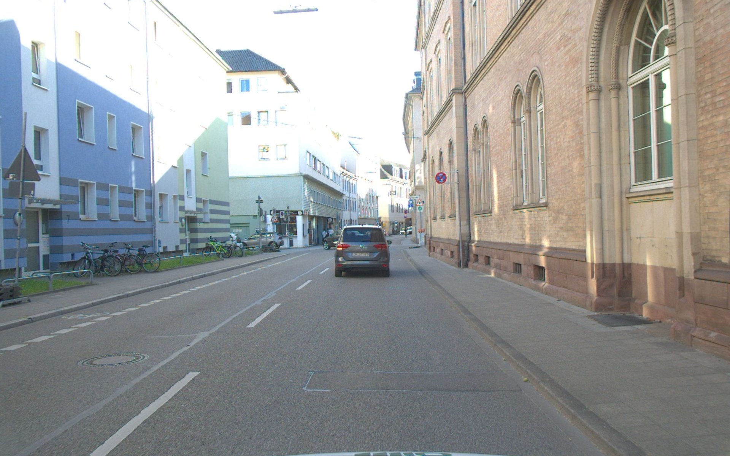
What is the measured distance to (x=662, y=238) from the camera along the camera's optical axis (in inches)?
344

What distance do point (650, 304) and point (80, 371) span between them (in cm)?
766

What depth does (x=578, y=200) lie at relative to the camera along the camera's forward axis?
10.9 m

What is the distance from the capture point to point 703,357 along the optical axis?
6265mm

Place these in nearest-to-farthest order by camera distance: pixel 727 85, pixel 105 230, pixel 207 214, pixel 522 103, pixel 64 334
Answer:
pixel 727 85, pixel 64 334, pixel 522 103, pixel 105 230, pixel 207 214

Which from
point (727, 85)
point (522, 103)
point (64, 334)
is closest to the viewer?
point (727, 85)

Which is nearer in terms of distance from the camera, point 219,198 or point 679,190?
point 679,190

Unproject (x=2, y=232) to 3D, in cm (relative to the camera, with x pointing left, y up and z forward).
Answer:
(1061, -23, 1769)

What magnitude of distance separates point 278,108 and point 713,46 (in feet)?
169

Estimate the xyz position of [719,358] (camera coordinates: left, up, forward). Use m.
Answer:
(-3.52, -1.29, 6.20)

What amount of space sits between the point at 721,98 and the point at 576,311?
4187 mm

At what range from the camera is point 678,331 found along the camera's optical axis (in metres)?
7.22

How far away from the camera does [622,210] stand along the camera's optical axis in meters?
9.67

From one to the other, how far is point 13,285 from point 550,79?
1386cm

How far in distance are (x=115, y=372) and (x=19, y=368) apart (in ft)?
4.64

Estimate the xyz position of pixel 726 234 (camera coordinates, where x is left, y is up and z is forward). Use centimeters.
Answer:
(-375, -10, 649)

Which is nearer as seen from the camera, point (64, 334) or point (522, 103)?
point (64, 334)

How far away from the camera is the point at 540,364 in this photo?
6.54 m

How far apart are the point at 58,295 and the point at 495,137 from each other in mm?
12114

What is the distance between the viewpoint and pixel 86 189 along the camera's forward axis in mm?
23281

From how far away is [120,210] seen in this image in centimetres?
2531

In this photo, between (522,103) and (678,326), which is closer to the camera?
(678,326)

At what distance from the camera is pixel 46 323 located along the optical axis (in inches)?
446
